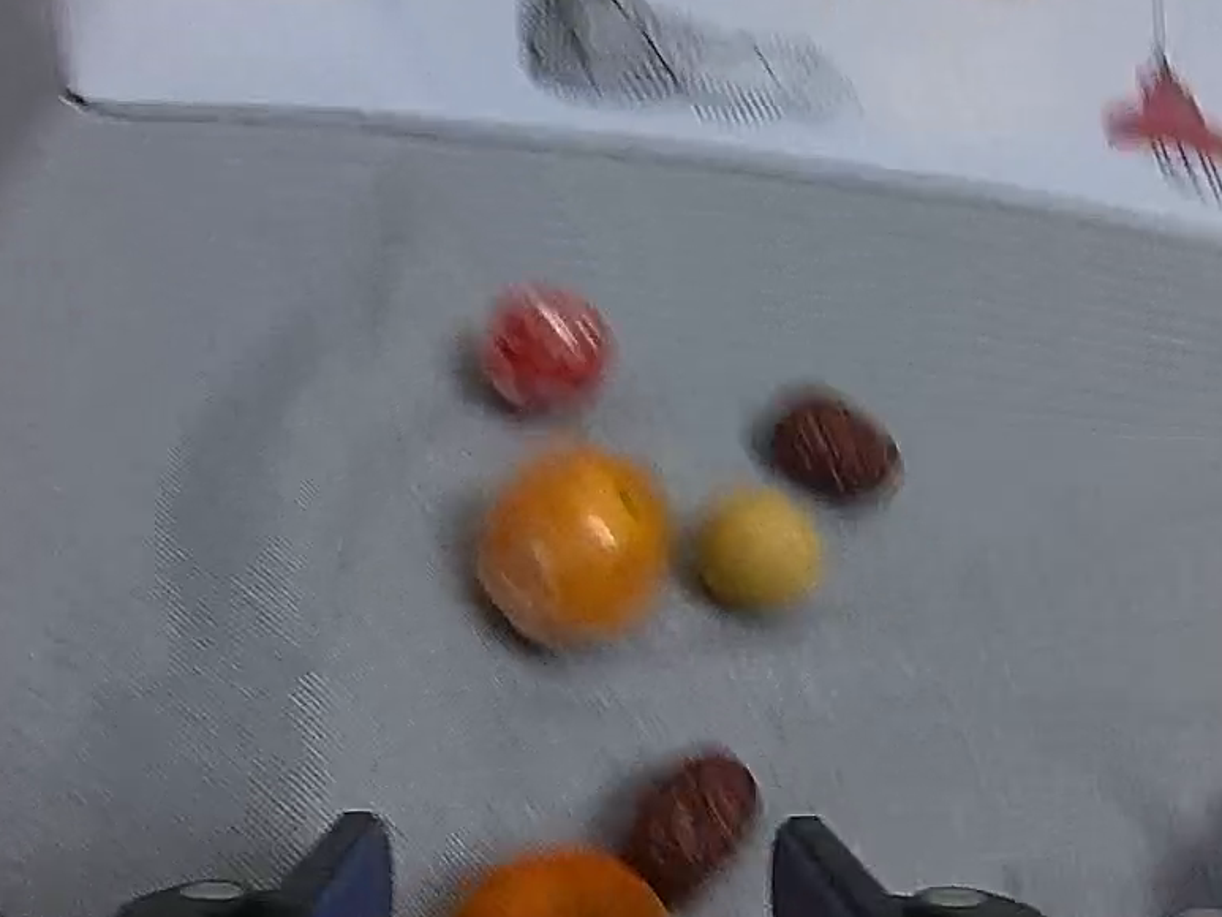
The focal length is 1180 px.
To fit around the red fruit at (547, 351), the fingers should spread 0.030 metres.
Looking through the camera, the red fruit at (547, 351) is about 0.269 metres away.
